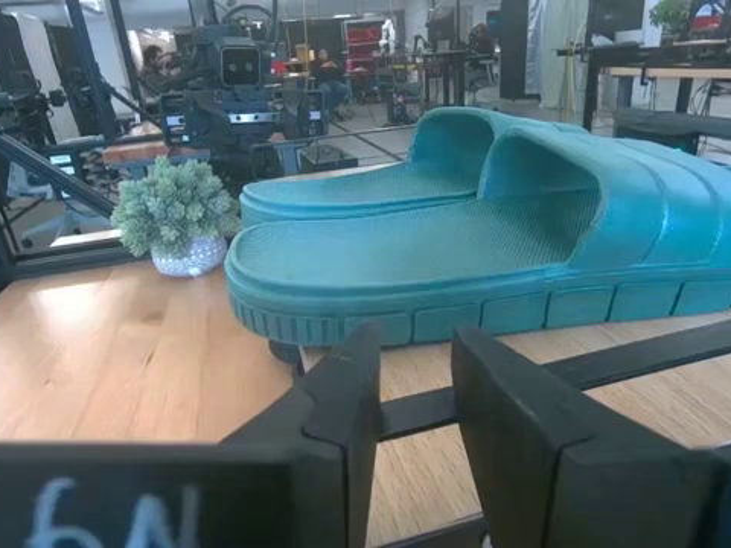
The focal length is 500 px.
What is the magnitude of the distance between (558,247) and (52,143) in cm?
247.2

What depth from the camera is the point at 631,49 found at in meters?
3.640

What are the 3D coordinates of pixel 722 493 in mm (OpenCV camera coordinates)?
(26, 16, 35)

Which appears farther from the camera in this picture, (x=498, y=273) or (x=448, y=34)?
(x=448, y=34)

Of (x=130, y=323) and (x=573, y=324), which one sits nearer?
(x=573, y=324)

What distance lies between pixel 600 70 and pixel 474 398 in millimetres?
4530

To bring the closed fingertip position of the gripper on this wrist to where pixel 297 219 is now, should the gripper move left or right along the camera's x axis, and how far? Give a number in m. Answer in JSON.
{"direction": "left", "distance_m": 0.045}

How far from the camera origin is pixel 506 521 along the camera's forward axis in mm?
76

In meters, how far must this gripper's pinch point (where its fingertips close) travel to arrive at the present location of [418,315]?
0.063

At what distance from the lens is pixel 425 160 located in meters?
0.329

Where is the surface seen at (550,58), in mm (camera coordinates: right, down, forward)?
(1706, -1987, 4518)

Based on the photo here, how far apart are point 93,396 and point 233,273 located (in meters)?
0.320

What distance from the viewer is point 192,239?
0.607m

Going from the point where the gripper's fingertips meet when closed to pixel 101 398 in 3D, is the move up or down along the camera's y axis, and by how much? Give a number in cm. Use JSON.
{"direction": "down", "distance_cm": 8.8}

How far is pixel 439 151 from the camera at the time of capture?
12.61 inches

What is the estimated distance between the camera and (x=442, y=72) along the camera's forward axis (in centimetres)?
458.0

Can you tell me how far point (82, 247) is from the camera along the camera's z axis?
0.739 m

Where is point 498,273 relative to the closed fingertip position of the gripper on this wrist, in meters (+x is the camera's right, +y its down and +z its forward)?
(0.037, -0.019, 0.068)

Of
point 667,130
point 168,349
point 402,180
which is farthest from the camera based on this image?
point 667,130

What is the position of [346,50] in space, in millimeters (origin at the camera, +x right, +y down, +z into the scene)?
(-170, -1991, 4392)

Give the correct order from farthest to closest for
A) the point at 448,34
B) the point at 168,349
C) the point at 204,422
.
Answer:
the point at 448,34, the point at 168,349, the point at 204,422

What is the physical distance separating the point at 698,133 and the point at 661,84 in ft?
1.785

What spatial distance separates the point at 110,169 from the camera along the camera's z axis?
191.2 centimetres

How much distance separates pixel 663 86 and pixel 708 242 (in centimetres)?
414.8

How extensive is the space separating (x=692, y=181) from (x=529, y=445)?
0.167 meters

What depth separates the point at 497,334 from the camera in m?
0.184
